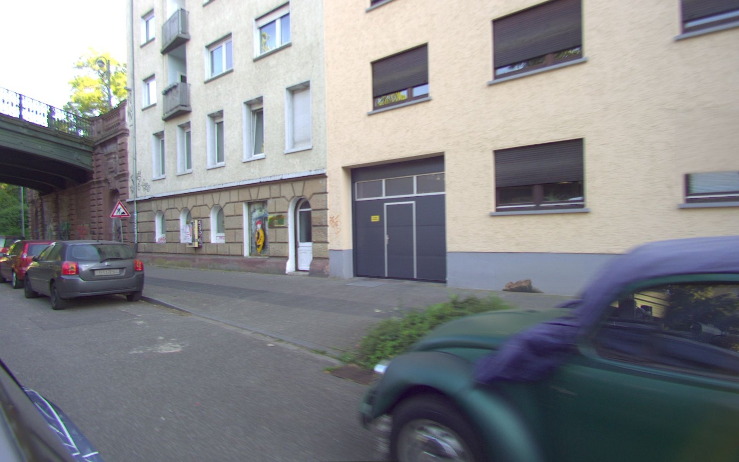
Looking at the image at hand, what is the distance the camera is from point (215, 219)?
14843mm

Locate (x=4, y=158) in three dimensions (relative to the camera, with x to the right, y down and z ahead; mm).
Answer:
(-18611, -3615, 19884)

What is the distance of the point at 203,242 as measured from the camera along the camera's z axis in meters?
14.9

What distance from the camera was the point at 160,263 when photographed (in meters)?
16.7

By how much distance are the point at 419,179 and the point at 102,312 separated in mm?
7650

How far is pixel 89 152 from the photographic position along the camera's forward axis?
68.9ft

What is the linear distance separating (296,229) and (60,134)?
15191 mm

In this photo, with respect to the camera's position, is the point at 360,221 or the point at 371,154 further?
the point at 360,221

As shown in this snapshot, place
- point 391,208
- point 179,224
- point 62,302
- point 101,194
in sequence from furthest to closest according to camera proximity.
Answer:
1. point 101,194
2. point 179,224
3. point 391,208
4. point 62,302

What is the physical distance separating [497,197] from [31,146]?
68.2ft

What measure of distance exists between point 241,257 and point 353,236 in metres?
4.77

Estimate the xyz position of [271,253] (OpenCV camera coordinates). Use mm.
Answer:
(-2985, 754, 12468)

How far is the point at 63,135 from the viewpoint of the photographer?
19376 millimetres

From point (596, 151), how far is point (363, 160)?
5.36 meters

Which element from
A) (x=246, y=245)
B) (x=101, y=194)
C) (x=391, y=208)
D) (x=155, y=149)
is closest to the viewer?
(x=391, y=208)

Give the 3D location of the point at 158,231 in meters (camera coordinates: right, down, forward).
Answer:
(-9.31, 0.08, 17.41)

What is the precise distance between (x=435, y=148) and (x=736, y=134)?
700 cm

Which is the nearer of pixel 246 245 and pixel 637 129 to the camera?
pixel 637 129

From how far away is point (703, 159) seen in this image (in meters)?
6.39

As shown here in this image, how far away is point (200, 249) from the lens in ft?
49.0

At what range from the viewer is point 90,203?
73.2ft

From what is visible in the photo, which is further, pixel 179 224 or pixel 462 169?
pixel 179 224

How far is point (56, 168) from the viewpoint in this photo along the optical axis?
909 inches
